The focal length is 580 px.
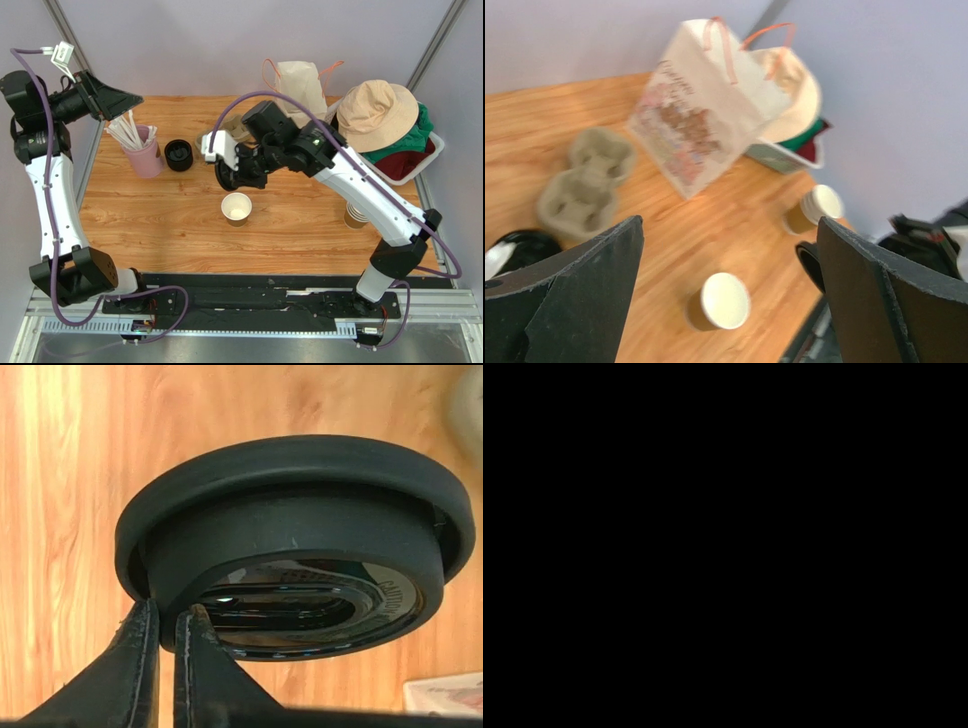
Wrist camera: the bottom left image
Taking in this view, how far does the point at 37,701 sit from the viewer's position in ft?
1.430

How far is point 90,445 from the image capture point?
16.89 inches

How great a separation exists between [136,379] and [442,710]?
34.0cm

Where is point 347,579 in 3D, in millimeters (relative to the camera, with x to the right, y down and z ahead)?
(24, 8, 137)

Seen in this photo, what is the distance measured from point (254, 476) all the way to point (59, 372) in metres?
0.350

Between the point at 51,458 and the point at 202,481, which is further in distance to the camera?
the point at 51,458

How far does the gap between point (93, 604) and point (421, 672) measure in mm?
283

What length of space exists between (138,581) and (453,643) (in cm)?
43.1

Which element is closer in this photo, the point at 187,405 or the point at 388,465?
the point at 388,465

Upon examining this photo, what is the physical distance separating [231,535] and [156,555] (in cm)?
2.1

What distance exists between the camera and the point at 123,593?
0.446 m

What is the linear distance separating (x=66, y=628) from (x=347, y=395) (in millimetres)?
288

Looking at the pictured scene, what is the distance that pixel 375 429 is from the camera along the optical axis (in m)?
0.484

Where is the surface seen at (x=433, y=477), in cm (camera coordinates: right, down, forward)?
(4.0, -1.5, 12.9)

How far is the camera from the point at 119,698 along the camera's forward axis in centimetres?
8.2

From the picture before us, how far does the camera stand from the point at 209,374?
1.466ft

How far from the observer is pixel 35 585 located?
0.428 m

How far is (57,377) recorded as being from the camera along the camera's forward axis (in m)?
0.419

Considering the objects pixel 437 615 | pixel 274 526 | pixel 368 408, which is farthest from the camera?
pixel 437 615

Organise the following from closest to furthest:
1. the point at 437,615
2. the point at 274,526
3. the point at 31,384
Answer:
1. the point at 274,526
2. the point at 31,384
3. the point at 437,615

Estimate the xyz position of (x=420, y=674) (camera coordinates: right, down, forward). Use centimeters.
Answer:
(14.8, 10.8, 51.3)

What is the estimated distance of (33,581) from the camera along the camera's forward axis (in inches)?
16.82
